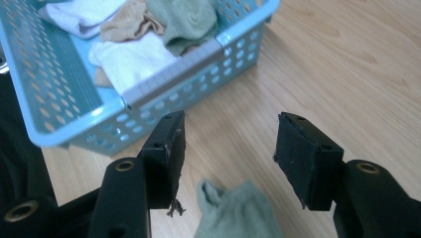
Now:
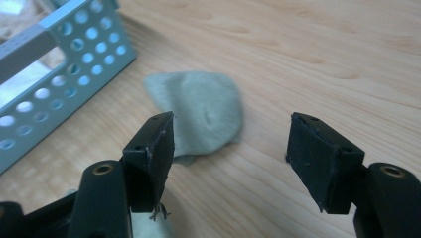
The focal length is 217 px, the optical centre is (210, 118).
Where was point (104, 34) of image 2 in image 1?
[247, 44]
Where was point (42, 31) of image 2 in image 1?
[219, 46]
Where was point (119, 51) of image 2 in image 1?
[249, 57]
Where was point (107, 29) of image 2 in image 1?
[251, 40]
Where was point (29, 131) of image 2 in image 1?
[166, 113]
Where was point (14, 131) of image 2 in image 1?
[159, 112]
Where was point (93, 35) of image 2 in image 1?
[240, 44]
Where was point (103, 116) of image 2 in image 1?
[221, 113]
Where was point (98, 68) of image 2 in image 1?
[229, 70]
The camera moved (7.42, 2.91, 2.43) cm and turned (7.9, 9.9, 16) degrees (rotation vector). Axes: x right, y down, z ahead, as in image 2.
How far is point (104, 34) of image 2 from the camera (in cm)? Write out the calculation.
Same point in image 1: (247, 44)
Lens distortion: small
Corrected for the turn = (247, 44) rotated by (-7.9, -9.9, -16) degrees = (192, 74)
Parallax in x = 192 - 104 = 88 px
Pixels from centre = 192 - 210 = -18 px
Depth = (focal length · move right - pixels from centre · move ahead) / parallax = (217 · 7.42 - (-18) · 2.43) / 88 = (1610.14 - (-43.74)) / 88 = 1653.88 / 88 = 18.8 cm
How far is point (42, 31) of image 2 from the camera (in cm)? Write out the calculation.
Same point in image 1: (219, 46)
Lens distortion: small
Corrected for the turn = (219, 46) rotated by (-7.9, -9.9, -16) degrees = (166, 82)
Parallax in x = 166 - 42 = 124 px
Pixels from centre = 166 - 210 = -44 px
Depth = (focal length · move right - pixels from centre · move ahead) / parallax = (217 · 7.42 - (-44) · 2.43) / 124 = (1610.14 - (-106.92)) / 124 = 1717.06 / 124 = 13.8 cm
